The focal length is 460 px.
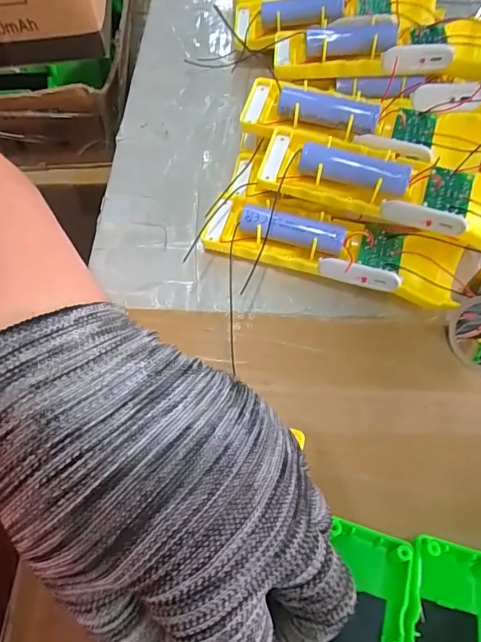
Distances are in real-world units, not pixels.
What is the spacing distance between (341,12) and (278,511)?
14.84 inches

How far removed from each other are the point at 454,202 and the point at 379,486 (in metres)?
0.17

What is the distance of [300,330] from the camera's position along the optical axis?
0.28m

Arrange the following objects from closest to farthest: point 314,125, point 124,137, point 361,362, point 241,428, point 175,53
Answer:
1. point 241,428
2. point 361,362
3. point 314,125
4. point 124,137
5. point 175,53

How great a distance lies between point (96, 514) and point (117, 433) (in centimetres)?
2.1

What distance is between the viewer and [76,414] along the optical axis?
0.433 ft

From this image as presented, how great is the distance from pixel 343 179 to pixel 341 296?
7.2 cm

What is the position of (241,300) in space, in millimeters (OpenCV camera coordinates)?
(1, -13, 290)

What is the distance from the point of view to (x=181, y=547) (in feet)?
0.39

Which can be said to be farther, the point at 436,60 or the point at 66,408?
the point at 436,60

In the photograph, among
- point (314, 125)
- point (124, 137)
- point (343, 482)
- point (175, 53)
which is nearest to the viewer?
point (343, 482)

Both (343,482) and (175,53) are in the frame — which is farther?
(175,53)

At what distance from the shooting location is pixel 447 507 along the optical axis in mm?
232

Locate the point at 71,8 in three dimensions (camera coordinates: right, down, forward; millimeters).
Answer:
(-121, -222, 326)

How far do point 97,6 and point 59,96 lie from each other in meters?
0.08

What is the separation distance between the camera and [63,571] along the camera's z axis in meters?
0.13

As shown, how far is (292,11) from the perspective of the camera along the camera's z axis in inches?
14.35

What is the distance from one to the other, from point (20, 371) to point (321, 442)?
0.534 ft

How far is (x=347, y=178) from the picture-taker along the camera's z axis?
10.83 inches

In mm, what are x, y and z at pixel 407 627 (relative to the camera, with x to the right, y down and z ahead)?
(70, 128, 191)

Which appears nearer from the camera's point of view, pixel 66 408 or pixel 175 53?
pixel 66 408

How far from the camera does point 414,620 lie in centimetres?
19.3

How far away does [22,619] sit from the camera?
206mm
